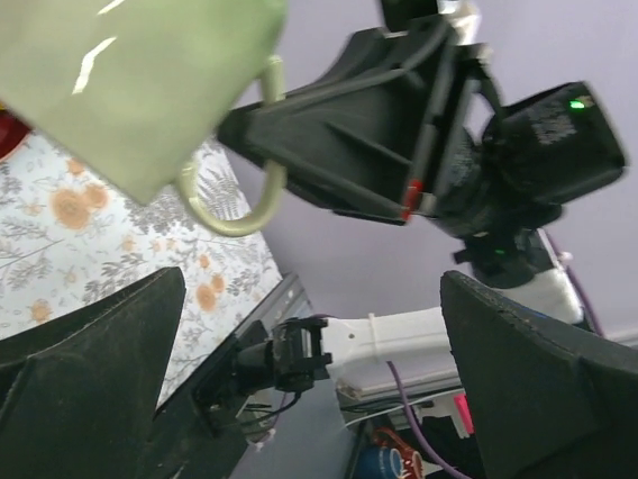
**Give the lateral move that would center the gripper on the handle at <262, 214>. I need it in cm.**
left 1.9 cm

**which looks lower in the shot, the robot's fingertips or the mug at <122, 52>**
the robot's fingertips

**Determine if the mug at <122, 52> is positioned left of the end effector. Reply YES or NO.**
YES

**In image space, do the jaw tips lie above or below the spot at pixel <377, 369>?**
above

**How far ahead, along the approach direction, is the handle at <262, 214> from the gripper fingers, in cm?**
around 3.0 cm

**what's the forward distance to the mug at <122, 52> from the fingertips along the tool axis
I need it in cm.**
around 1.4 cm

